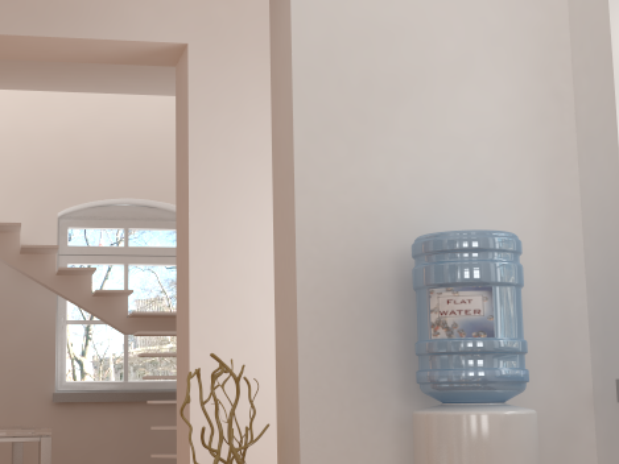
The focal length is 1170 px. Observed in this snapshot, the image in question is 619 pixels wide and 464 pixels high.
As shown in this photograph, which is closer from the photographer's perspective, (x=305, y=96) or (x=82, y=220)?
(x=305, y=96)

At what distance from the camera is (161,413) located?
1034 centimetres

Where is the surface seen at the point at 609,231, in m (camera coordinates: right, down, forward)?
(1.08, 0.00, 4.32)

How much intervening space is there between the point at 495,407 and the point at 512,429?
9 cm

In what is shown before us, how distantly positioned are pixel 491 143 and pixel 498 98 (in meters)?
0.18

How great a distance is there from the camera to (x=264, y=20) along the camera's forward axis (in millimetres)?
6908

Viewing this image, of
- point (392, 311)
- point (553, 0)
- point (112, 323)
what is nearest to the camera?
point (392, 311)

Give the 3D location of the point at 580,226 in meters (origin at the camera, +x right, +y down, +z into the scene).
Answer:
(1.02, -0.02, 4.51)

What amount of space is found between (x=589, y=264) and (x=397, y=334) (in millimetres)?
790

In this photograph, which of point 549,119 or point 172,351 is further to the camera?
point 172,351

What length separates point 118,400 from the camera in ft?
33.4

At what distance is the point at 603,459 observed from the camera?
14.3ft

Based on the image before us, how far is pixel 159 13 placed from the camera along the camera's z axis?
6.75 metres

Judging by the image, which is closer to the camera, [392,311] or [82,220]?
[392,311]

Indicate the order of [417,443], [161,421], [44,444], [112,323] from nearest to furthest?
[417,443] < [44,444] < [112,323] < [161,421]

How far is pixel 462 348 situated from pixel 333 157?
88 cm

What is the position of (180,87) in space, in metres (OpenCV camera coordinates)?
(-0.79, -0.88, 7.04)

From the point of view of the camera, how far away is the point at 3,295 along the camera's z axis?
399 inches

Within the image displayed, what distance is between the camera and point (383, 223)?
14.2ft

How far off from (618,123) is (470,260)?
2.72 ft

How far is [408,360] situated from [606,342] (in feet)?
2.37

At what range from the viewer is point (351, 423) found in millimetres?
4181

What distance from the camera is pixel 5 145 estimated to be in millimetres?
10315
